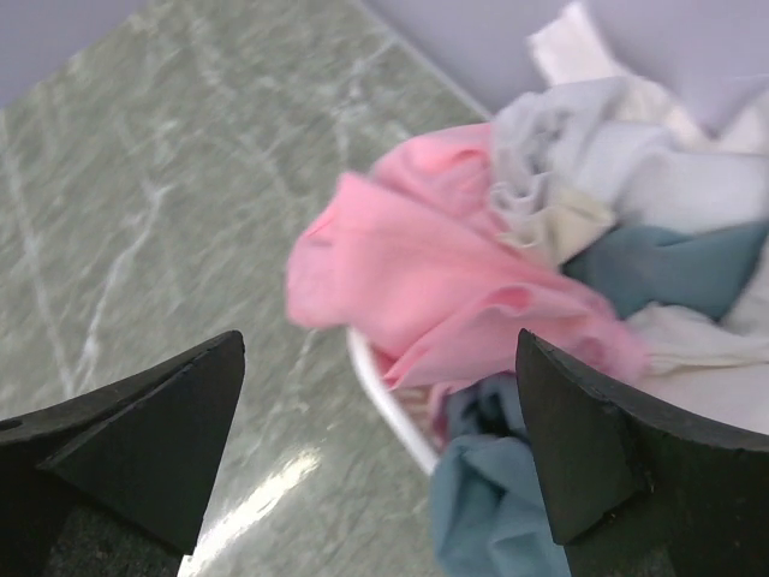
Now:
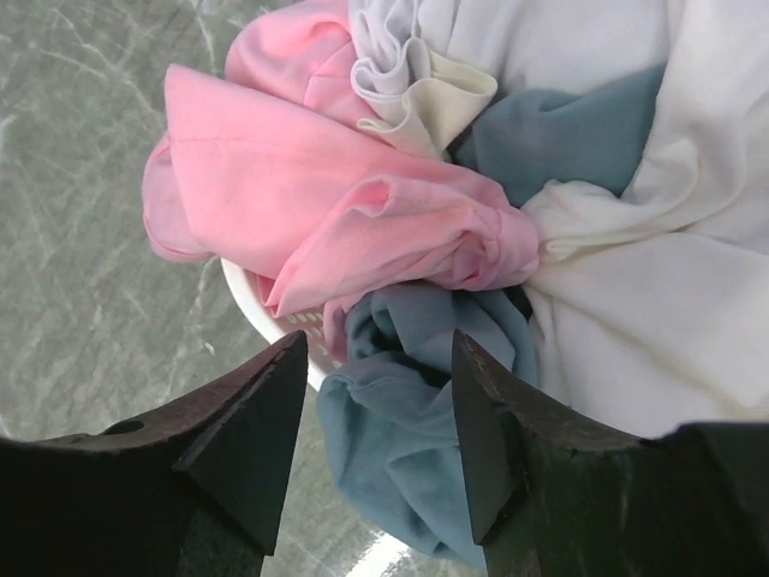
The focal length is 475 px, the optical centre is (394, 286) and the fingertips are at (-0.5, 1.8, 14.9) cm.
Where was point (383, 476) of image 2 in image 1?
[482, 555]
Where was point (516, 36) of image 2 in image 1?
[634, 182]
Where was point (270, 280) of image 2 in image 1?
[393, 356]
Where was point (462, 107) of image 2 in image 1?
[582, 232]
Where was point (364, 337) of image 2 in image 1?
[471, 418]
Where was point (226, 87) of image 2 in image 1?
[388, 193]
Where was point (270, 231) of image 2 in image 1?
[406, 314]
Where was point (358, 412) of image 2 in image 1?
[465, 487]
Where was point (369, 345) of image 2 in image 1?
[475, 426]
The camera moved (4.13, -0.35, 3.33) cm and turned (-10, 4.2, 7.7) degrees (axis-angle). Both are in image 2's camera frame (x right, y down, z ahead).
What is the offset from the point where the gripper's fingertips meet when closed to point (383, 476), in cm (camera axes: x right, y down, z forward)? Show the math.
Same point in image 1: (482, 555)
Lens distortion: small
Corrected for the turn = (482, 555) rotated by (10, -4.2, -7.7) degrees = (468, 442)
Shift in x = 468 - 383 = 85 px
Pixels from centre = 468 - 394 = 74 px
Depth = (focal length * move right - pixels from centre * move ahead) / shift = (475 * 4.13 - 74 * 3.33) / 85 = (1961.75 - 246.42) / 85 = 1715.33 / 85 = 20.2 cm
Right of the camera = (x - centre x) * depth / focal length = (383 - 394) * 20.2 / 475 = -0.5 cm
Down from the camera = (y - centre y) * depth / focal length = (476 - 286) * 20.2 / 475 = 8.1 cm
From the fingertips = (right, down, depth) - fingertips = (-0.5, 8.1, 20.2) - (-0.5, 1.8, 14.9) = (0.0, 6.3, 5.3) cm
Would the fingertips close on that exact spot? no
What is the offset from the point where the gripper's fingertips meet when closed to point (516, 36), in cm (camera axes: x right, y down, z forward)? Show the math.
Same point in image 1: (634, 182)
Lens distortion: small
Corrected for the turn = (634, 182) rotated by (10, -4.2, -7.7) degrees = (583, 65)
Shift in x = 583 - 516 = 67 px
Pixels from centre = 583 - 394 = 189 px
Depth = (focal length * move right - pixels from centre * move ahead) / shift = (475 * 4.13 - 189 * 3.33) / 67 = (1961.75 - 629.37) / 67 = 1332.38 / 67 = 19.9 cm
Right of the camera: about 5.2 cm
Down from the camera: about -10.6 cm
From the fingertips = (right, down, depth) - fingertips = (5.2, -10.6, 19.9) - (-0.5, 1.8, 14.9) = (5.7, -12.4, 5.0) cm
Would the fingertips close on that exact spot? no
